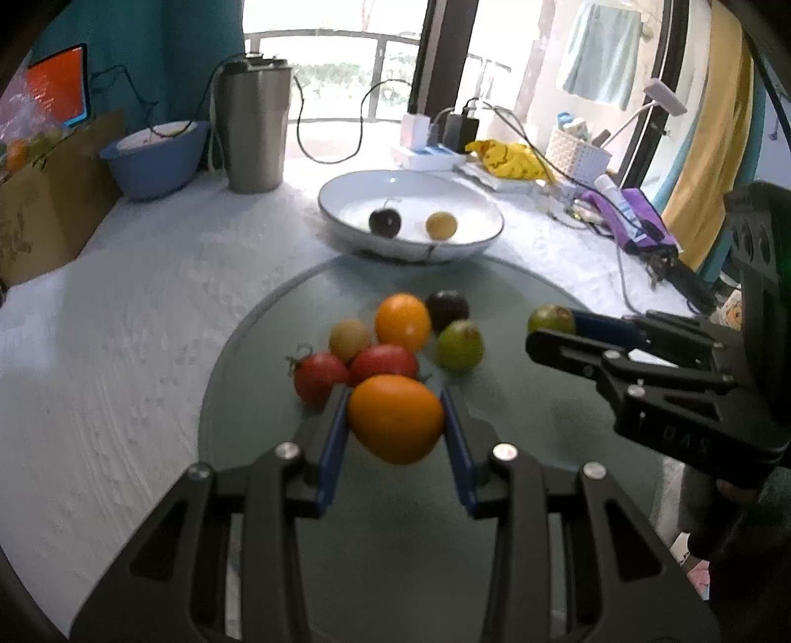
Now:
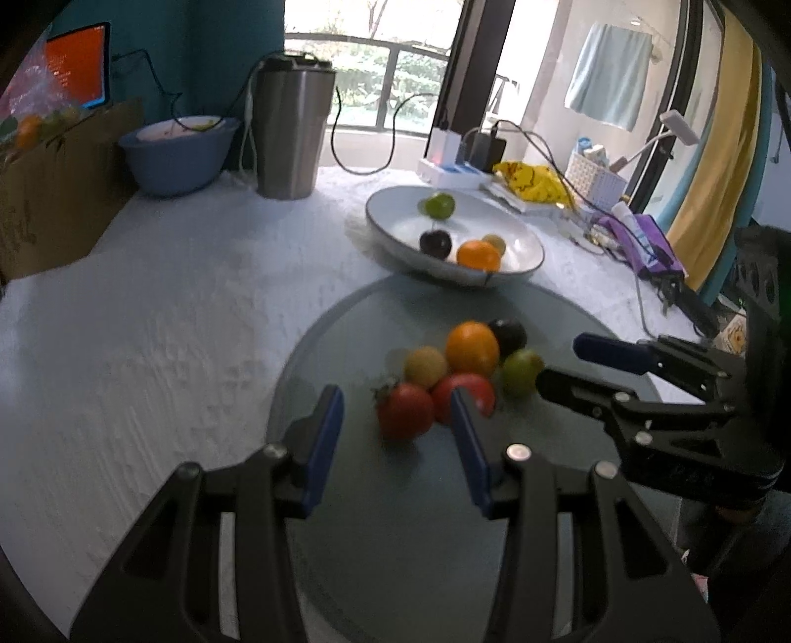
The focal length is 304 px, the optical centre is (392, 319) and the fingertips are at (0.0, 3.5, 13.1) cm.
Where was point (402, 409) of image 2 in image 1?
[316, 376]
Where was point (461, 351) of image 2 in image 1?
[388, 323]
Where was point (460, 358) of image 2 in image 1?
[386, 329]
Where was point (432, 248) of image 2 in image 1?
[382, 227]
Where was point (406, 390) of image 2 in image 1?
[321, 359]
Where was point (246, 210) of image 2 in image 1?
[215, 206]
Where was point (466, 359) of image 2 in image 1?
[392, 331]
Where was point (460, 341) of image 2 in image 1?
[387, 313]
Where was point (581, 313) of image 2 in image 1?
[549, 286]
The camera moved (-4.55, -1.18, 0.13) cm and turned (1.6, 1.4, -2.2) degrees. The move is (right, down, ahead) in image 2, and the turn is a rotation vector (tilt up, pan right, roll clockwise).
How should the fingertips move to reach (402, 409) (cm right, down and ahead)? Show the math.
Match in image 1: (316, 376)
Lens distortion: small
Without the rotation = (316, 376) rotated by (-1.6, -1.4, 2.2) degrees = (305, 382)
Parallax in x = 305 - 402 = -97 px
Pixels from centre = 305 - 392 = -87 px
Depth = (focal length * move right - pixels from centre * move ahead) / parallax = (304 * (-4.55) - (-87) * 0.13) / (-97) = (-1383.2 - (-11.31)) / (-97) = -1371.89 / (-97) = 14.1 cm
Right of the camera = (x - centre x) * depth / focal length = (402 - 392) * 14.1 / 304 = 0.5 cm
Down from the camera = (y - centre y) * depth / focal length = (409 - 319) * 14.1 / 304 = 4.2 cm
From the fingertips = (right, down, depth) - fingertips = (0.5, 4.2, 14.1) - (0.0, 3.5, 13.1) = (0.5, 0.7, 1.0) cm
Is that point where the fingertips would close? maybe
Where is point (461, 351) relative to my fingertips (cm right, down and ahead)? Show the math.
Match in image 1: (388, 323)
Lens distortion: small
Without the rotation = (388, 323) rotated by (-1.6, -1.4, 2.2) degrees = (380, 331)
Parallax in x = 380 - 461 = -81 px
Pixels from centre = 380 - 392 = -12 px
Depth = (focal length * move right - pixels from centre * move ahead) / parallax = (304 * (-4.55) - (-12) * 0.13) / (-81) = (-1383.2 - (-1.56)) / (-81) = -1381.64 / (-81) = 17.1 cm
Right of the camera: about 4.0 cm
Down from the camera: about 1.9 cm
From the fingertips = (right, down, depth) - fingertips = (4.0, 1.9, 17.1) - (0.0, 3.5, 13.1) = (4.0, -1.6, 4.0) cm
Is that point where the fingertips would close? no
